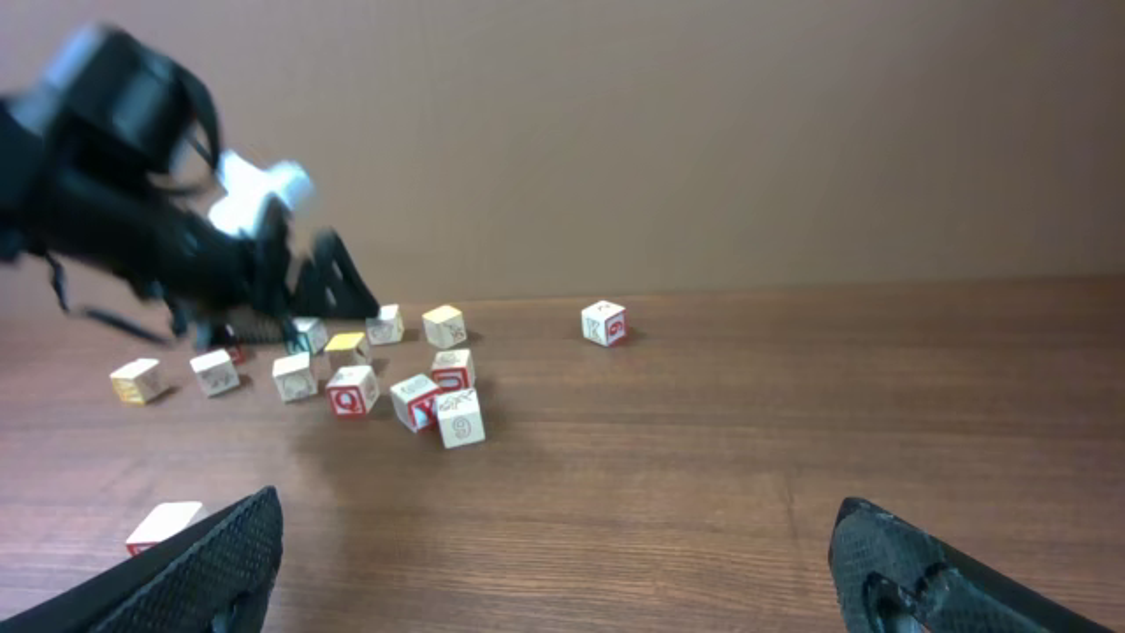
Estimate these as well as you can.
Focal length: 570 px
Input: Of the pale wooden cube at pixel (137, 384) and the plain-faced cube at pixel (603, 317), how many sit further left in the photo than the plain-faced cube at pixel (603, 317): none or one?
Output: One
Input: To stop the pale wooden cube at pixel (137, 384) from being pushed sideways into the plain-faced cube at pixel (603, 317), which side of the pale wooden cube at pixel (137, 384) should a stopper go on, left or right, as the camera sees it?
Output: Right
